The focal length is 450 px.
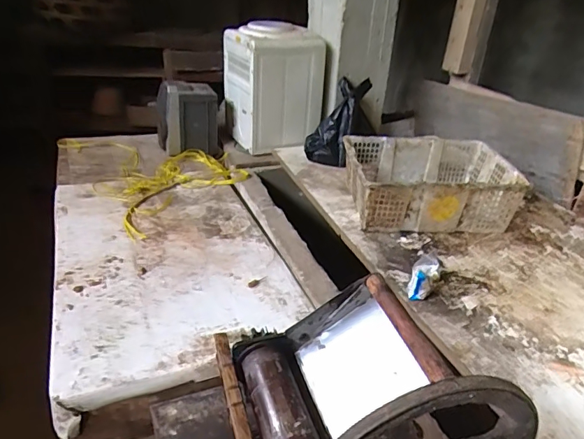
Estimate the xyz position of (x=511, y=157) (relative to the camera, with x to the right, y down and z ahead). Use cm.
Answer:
(79.9, -22.6, 162.8)

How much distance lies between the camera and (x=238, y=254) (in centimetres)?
120.5

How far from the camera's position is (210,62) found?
2689 mm

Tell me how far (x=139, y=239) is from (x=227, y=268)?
0.925 ft

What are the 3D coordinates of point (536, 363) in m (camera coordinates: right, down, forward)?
(0.479, 0.281, 0.872)

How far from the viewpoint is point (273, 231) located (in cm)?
130.8

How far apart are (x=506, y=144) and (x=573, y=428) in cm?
113.2

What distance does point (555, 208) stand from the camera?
146.4 centimetres

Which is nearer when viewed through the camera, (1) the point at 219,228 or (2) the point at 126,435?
(2) the point at 126,435

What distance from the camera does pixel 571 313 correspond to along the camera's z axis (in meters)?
1.015

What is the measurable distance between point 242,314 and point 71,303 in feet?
1.242

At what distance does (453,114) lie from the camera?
1883mm

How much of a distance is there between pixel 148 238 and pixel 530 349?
0.967 meters

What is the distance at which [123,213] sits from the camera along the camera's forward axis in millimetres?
1356

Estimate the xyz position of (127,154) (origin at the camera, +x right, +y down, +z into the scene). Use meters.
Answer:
(-0.641, -0.252, 1.737)

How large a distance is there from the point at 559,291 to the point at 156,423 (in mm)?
954

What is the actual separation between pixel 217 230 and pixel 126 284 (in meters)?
0.328

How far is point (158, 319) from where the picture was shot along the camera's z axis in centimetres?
96.5

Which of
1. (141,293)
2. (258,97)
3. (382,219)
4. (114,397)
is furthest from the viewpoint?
(258,97)

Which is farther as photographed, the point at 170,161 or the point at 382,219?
the point at 170,161

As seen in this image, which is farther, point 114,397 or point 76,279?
point 76,279

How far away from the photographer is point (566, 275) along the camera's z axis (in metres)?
1.136

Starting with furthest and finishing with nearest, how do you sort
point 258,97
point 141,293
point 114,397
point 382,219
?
point 258,97 → point 382,219 → point 141,293 → point 114,397
